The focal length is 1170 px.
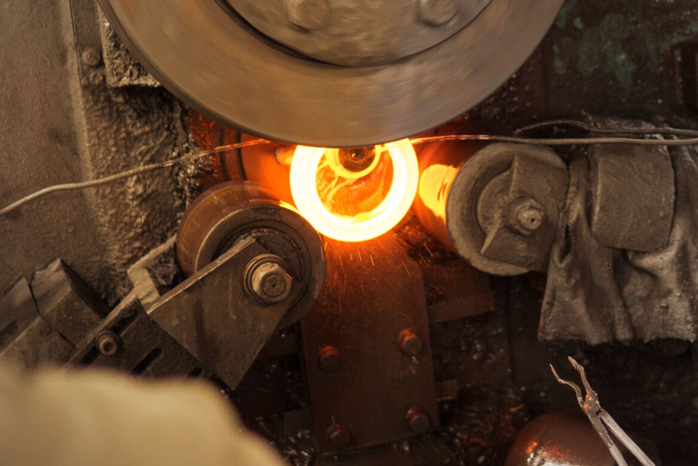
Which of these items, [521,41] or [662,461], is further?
[662,461]

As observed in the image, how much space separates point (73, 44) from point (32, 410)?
1.44 meters

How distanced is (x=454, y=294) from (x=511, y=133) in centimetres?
34

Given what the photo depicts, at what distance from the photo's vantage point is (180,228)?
78.9 inches

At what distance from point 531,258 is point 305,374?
50cm

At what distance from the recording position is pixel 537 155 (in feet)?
6.57

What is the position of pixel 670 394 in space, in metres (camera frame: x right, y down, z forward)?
(0.69, 0.35, 2.50)

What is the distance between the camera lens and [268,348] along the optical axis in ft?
7.30

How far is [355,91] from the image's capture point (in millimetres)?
1744

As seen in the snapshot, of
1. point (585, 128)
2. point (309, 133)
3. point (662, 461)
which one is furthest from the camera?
point (662, 461)

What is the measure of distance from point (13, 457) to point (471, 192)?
1322 mm

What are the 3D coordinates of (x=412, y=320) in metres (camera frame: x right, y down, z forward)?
(0.12, 0.16, 2.24)

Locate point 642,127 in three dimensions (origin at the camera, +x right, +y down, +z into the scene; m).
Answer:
(0.54, -0.19, 2.12)

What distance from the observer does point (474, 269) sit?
7.47 ft

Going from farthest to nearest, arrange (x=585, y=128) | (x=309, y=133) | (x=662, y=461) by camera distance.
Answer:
(x=662, y=461) > (x=585, y=128) > (x=309, y=133)

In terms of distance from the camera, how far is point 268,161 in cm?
210

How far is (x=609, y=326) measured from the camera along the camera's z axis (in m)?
2.10

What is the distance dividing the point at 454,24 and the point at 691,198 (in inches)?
23.9

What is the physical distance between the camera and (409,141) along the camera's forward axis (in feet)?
6.90

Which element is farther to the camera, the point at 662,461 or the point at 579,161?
the point at 662,461

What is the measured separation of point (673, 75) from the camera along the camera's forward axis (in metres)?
2.34

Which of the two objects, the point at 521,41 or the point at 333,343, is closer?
the point at 521,41

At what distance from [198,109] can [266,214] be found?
0.76 feet
